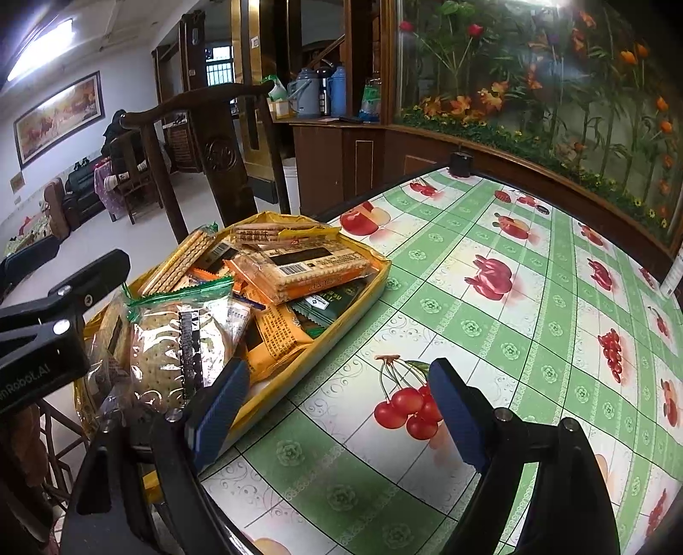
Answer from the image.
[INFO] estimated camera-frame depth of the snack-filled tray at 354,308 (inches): 8.1
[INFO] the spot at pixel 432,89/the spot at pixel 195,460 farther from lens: spot at pixel 432,89
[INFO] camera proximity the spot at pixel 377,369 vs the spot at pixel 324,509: spot at pixel 324,509
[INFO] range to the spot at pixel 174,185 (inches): 111.3
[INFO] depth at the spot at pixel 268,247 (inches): 8.9
